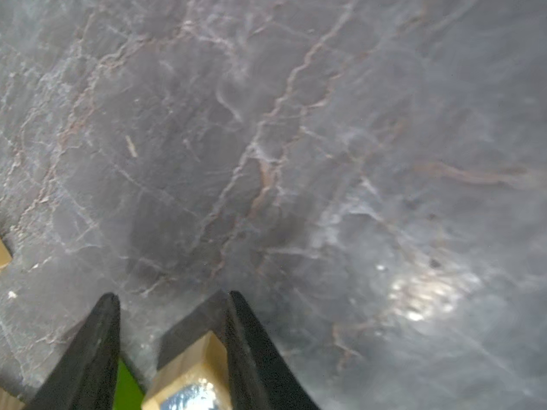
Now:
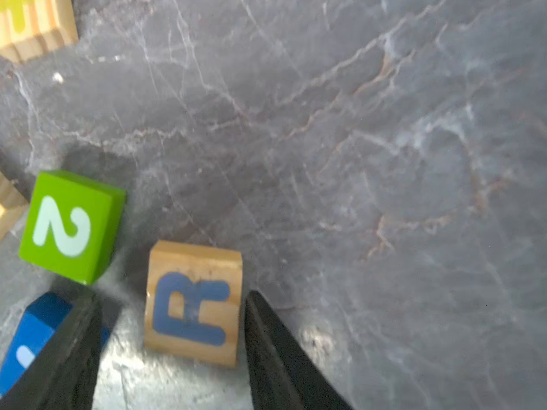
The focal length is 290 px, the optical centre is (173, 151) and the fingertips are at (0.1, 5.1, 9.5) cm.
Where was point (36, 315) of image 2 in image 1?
out of view
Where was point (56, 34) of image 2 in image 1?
out of view
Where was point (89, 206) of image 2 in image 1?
out of view
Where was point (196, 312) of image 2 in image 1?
out of view
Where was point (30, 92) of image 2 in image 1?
out of view
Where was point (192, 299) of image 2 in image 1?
out of view
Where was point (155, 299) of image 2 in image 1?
out of view
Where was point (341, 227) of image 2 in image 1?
[299, 349]
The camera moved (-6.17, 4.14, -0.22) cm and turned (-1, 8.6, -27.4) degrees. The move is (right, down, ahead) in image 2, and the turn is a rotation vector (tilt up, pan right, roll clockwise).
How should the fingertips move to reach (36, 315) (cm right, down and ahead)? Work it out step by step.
Same point in image 1: out of view, so can't triangulate
Depth ≈ 10.0 cm
Right of the camera ≈ -4.7 cm
Down from the camera ≈ 5.3 cm
From the fingertips = (right, down, depth) - fingertips = (-4.7, 5.3, 10.0) - (0.1, 5.1, 9.5) = (-4.8, 0.2, 0.5) cm
If I closed now, would that point be between the fingertips? maybe
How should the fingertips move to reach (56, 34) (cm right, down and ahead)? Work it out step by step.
Same point in image 1: out of view, so can't triangulate
Depth ≈ 10.8 cm
Right of the camera ≈ -4.3 cm
Down from the camera ≈ -4.0 cm
From the fingertips = (right, down, depth) - fingertips = (-4.3, -4.0, 10.8) - (0.1, 5.1, 9.5) = (-4.4, -9.1, 1.3) cm
If I closed now, would that point be between the fingertips? no
